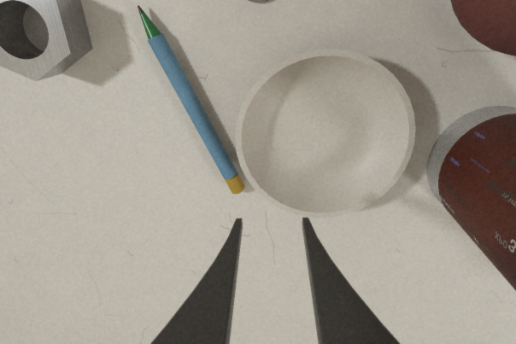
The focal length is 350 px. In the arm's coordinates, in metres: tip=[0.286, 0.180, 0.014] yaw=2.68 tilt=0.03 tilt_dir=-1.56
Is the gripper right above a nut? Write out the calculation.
Nut: pixel (59, 23)
Where the gripper would land: (273, 148)
Offset right in the image: about -0.091 m
Offset up in the image: about 0.065 m
Image right, in the arm's axes = (cos(yaw), sin(yaw)) = (cos(2.68), sin(2.68)) = (-0.895, 0.445)
Image up, in the arm's axes = (-sin(yaw), cos(yaw)) = (-0.445, -0.895)
Move = offset right * image right + offset up * image up = -0.091 * (-0.895, 0.445) + 0.065 * (-0.445, -0.895) = (0.053, -0.099) m
Target = tip + move = (0.286, 0.180) + (0.053, -0.099) = (0.339, 0.081) m
Length of the move = sqrt(0.053^2 + (-0.099)^2) = 0.112 m
Lined up (within 0.02 m)? 0.112 >= 0.02, so no
